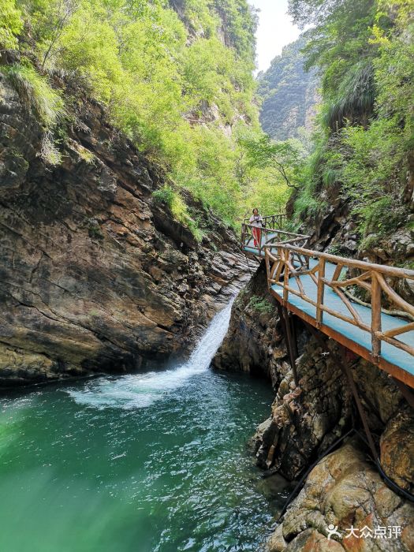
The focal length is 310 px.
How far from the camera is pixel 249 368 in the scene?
43.0 ft

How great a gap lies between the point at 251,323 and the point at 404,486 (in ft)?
28.1

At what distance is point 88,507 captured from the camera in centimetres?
611

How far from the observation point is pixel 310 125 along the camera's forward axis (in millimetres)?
60688

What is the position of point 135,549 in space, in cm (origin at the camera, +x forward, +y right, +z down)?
(515, -118, 450)

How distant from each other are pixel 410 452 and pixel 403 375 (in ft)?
4.37

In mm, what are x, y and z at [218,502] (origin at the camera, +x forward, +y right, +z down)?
(6012, 227, 4359)

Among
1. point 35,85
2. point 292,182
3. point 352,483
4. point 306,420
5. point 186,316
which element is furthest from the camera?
point 292,182

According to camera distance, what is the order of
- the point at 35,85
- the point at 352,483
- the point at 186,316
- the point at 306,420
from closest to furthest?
the point at 352,483 < the point at 306,420 < the point at 35,85 < the point at 186,316

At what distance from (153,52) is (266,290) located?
1610 cm

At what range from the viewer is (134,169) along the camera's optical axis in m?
14.0

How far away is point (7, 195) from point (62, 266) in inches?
122

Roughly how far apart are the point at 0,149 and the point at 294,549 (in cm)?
1208

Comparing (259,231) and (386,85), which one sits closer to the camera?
(386,85)

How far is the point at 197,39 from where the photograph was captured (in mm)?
32875

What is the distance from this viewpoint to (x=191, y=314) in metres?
14.9

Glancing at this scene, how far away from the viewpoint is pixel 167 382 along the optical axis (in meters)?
12.7

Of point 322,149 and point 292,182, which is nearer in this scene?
point 322,149

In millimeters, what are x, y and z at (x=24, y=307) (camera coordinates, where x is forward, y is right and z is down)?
(11984, -7012, 1194)

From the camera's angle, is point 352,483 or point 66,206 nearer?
point 352,483

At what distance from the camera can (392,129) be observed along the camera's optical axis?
280 inches

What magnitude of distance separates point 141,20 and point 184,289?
15350mm

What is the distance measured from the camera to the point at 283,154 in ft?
51.4
